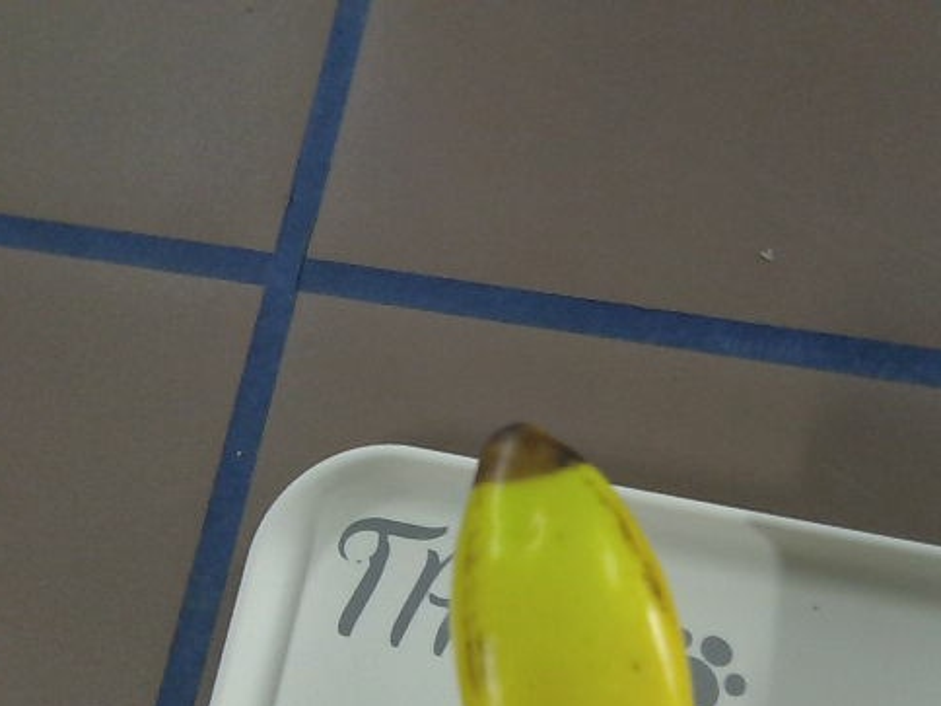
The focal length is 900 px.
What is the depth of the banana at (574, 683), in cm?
14.3
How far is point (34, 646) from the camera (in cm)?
24.0
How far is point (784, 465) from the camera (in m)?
0.223
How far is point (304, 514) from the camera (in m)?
0.228
